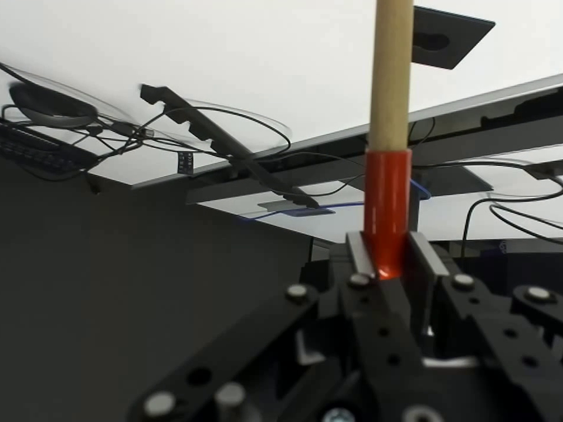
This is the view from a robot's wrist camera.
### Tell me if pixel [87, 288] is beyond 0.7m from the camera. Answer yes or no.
yes

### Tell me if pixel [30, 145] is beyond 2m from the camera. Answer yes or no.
no

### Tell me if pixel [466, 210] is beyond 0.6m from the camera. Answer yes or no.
yes

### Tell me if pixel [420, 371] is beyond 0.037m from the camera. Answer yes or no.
yes

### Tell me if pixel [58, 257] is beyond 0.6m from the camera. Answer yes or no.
yes

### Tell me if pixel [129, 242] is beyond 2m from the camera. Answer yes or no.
no

